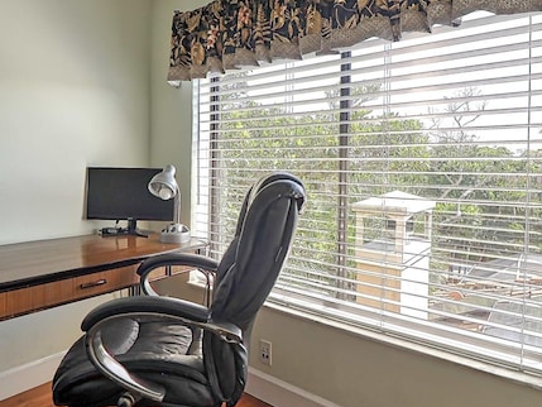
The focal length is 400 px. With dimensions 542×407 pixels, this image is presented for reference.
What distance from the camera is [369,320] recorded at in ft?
5.82

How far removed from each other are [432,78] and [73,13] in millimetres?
1936

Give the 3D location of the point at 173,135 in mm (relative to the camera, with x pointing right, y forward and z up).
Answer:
(-616, 2491, 430)

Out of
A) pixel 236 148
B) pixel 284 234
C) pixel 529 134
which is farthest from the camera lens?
pixel 236 148

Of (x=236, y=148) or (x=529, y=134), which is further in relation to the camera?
(x=236, y=148)

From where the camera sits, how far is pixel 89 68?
2271 mm

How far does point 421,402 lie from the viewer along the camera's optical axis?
159 cm

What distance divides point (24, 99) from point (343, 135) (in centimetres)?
162

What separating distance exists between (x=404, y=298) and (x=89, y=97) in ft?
6.56

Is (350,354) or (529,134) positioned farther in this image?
(350,354)

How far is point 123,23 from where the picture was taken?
95.0 inches

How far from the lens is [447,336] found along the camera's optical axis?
1611 millimetres

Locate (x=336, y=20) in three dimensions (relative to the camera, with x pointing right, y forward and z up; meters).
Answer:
(0.27, 1.62, 0.75)

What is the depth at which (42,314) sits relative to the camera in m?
2.17

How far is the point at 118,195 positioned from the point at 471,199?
5.93 feet

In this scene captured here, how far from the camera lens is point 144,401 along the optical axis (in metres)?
1.17

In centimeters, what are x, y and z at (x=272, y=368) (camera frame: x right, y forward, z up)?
(0, 205, -83)

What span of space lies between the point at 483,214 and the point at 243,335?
0.98 metres

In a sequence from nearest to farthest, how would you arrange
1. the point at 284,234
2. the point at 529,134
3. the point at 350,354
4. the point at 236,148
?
the point at 284,234, the point at 529,134, the point at 350,354, the point at 236,148

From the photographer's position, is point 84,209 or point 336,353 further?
point 84,209

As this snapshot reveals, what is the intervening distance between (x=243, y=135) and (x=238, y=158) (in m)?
0.13

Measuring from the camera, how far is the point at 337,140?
6.06 feet

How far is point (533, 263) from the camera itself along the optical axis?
4.59 feet
